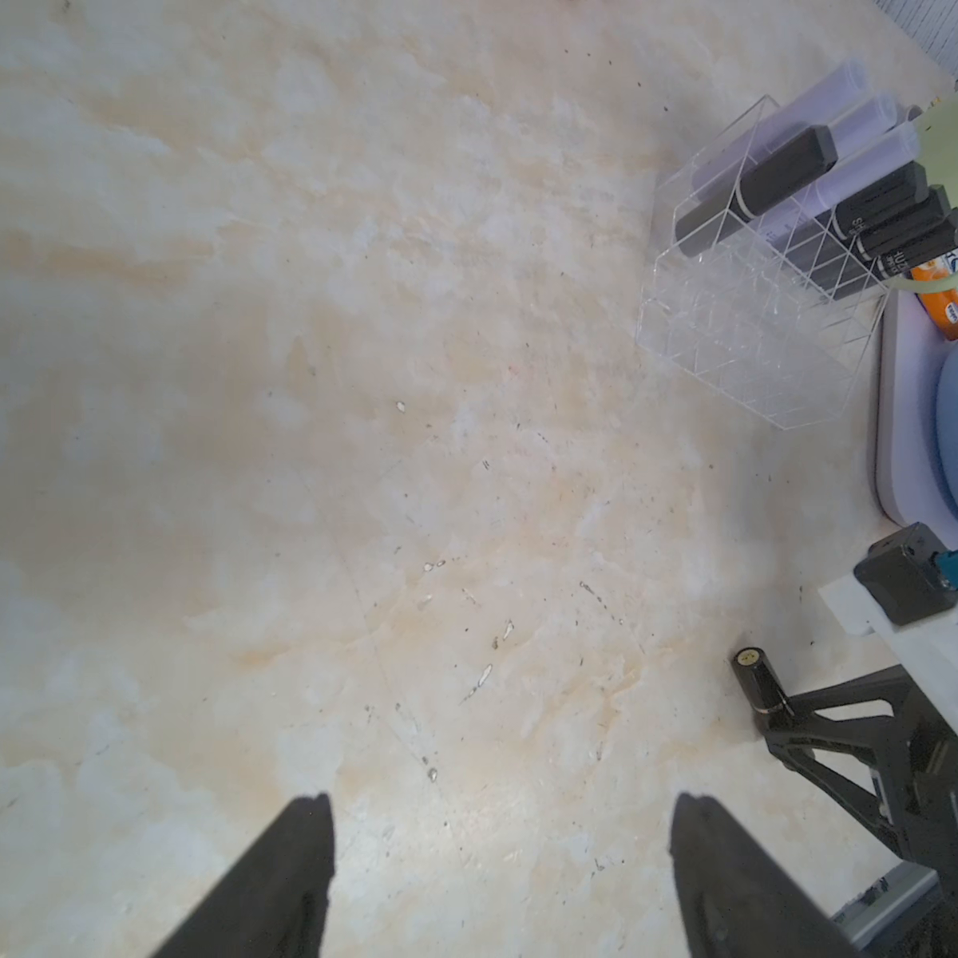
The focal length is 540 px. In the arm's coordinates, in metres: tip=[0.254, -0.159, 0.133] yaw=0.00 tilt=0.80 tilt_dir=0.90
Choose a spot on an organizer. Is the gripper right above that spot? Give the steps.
Organizer: pixel (738, 317)
Going straight down, the gripper lands at: (312, 695)
Gap right in the picture ≈ 0.261 m
Gap up in the picture ≈ 0.196 m
Picture right, in the arm's axes = (cos(yaw), sin(yaw)) = (cos(0.00), sin(0.00)) = (1.000, 0.000)
Picture up, in the arm's axes = (-sin(yaw), cos(yaw)) = (0.000, 1.000)
Move = gap right × picture right + gap up × picture up = 0.261 × (1.000, 0.000) + 0.196 × (0.000, 1.000) = (0.261, 0.196) m
New position = tip + move = (0.254, -0.159) + (0.261, 0.196) = (0.515, 0.037) m
Distance to move = √(0.261² + 0.196²) = 0.326 m
Lined up (within 0.02 m)? 0.326 ≥ 0.02, so no
